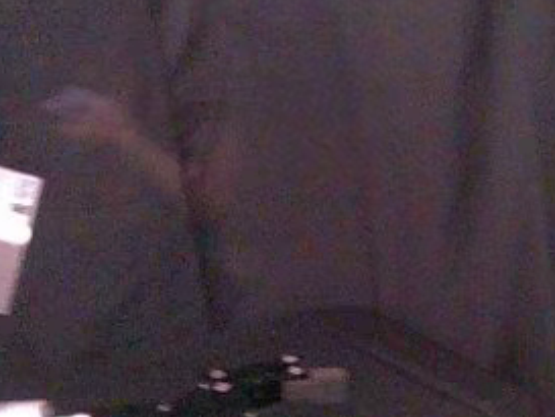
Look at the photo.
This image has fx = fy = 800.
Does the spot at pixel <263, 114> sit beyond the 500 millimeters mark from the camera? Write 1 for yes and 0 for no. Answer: 1
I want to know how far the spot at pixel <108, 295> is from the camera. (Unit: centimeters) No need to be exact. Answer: 79 centimeters
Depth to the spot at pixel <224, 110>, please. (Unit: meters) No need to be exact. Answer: 0.78 meters
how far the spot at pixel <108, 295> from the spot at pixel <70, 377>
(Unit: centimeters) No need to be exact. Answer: 9 centimeters
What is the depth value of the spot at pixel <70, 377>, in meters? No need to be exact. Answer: 0.78 meters
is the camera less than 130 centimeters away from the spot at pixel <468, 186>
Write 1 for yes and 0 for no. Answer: 1
